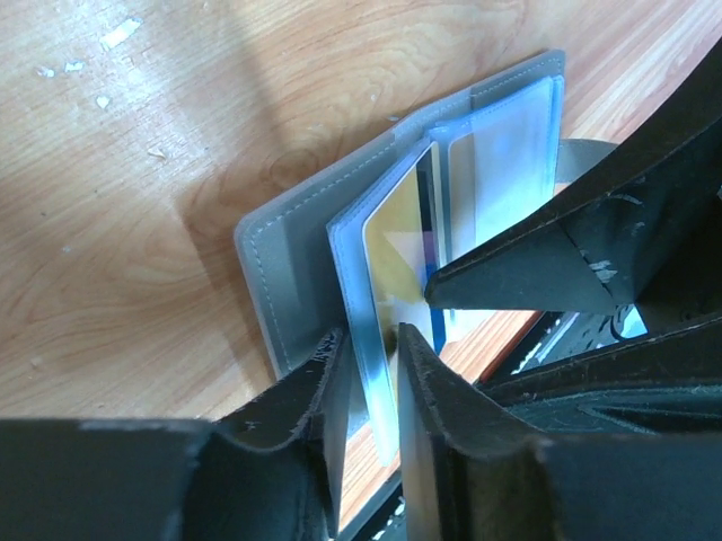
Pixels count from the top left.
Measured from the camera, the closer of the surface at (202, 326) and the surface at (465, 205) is the surface at (202, 326).
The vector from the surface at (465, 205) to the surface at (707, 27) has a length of 264 millimetres.
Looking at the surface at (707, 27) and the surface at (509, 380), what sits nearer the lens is the surface at (509, 380).
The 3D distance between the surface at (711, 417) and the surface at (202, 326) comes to 130 millimetres.
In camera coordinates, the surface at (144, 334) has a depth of 122 millimetres.
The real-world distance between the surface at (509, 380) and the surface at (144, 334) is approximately 91 millimetres.
